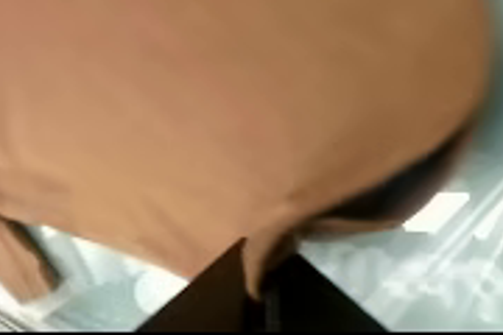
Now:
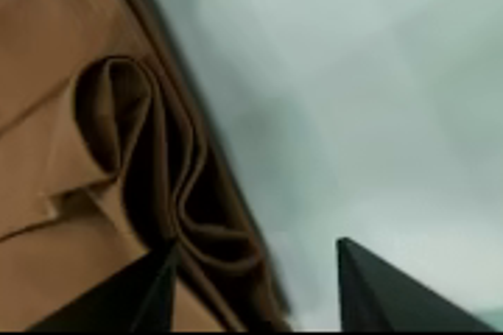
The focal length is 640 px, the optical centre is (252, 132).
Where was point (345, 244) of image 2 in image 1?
on the gripper
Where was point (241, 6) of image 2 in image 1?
out of view
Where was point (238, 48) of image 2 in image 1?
out of view
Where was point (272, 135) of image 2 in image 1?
out of view
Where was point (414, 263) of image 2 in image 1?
out of view
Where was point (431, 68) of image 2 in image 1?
out of view
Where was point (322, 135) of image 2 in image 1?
out of view
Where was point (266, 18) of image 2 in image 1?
out of view
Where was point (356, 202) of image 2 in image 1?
out of view
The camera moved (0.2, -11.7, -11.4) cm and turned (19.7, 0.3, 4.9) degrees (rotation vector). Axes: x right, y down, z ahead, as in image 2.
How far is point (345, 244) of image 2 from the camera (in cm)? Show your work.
Same point in image 1: it moves with the camera, so can't triangulate
Depth by eye ~ 18.9 cm
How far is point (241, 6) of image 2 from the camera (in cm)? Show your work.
Same point in image 1: out of view, so can't triangulate
Depth by eye ~ 21.0 cm
